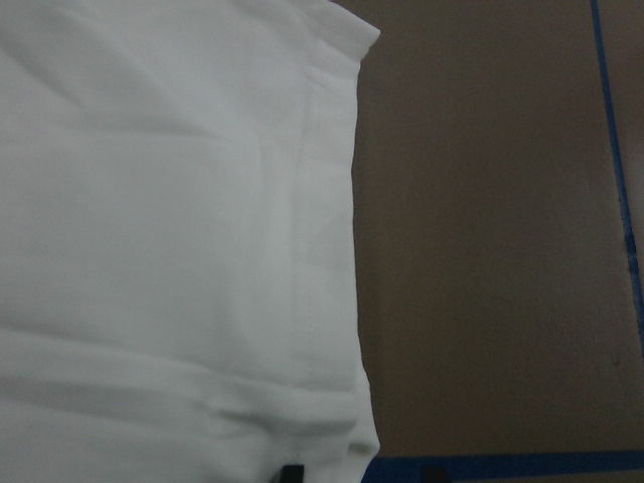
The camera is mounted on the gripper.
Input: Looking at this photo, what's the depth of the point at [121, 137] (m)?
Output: The distance from the camera to the point at [121, 137] comes out to 0.159 meters.
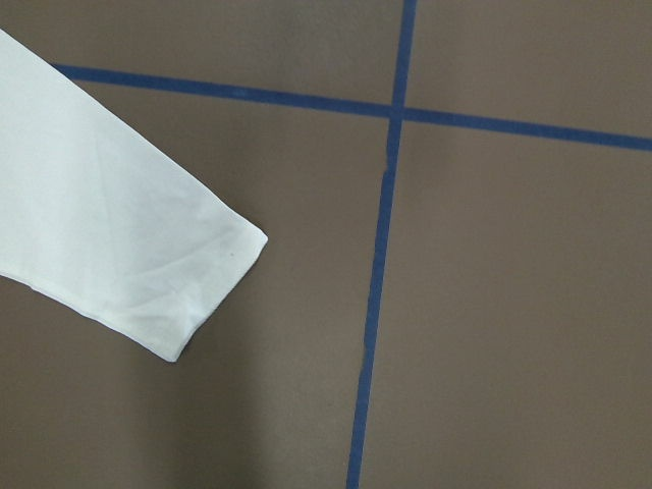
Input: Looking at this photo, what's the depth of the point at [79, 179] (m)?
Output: The distance from the camera to the point at [79, 179] comes out to 0.355 meters.
